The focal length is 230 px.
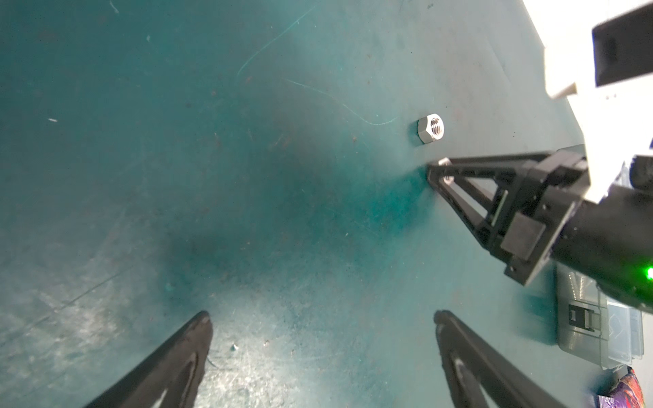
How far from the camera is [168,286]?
12.0 centimetres

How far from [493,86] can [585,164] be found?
0.615ft

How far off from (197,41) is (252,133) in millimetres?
57

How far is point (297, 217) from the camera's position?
0.156m

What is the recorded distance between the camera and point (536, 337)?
0.301 meters

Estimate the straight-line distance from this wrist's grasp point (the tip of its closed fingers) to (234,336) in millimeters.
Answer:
68

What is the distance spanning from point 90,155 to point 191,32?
0.082 m

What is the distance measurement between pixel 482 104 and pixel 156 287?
0.354m

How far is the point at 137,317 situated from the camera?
11.3cm

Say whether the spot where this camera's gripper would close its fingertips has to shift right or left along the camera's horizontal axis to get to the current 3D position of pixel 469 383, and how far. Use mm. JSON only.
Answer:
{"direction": "right", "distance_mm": 53}

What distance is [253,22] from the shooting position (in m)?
0.150

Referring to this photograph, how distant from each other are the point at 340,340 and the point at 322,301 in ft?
0.102

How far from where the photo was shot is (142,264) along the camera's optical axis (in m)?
0.115

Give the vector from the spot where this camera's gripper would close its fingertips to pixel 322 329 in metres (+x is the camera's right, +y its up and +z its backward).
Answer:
(0.000, -0.035, -0.065)

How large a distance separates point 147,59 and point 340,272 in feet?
0.549

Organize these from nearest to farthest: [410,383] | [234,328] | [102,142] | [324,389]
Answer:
[102,142]
[234,328]
[324,389]
[410,383]

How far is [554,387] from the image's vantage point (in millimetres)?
316

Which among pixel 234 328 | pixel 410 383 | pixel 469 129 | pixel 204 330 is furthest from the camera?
pixel 469 129

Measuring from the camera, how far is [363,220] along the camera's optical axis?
0.596 ft

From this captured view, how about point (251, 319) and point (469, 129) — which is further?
point (469, 129)

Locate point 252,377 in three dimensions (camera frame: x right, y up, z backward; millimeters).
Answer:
(-42, -100, -136)

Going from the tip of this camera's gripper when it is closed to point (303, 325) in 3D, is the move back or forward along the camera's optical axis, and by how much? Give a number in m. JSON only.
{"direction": "forward", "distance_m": 0.059}

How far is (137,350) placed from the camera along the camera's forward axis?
112mm

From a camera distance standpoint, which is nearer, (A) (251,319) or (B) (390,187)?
(A) (251,319)

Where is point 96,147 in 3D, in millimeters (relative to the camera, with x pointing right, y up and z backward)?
(-109, 22, -110)

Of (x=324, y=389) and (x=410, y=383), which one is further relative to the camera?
(x=410, y=383)

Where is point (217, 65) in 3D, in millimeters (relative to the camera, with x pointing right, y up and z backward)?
(-64, 75, -138)
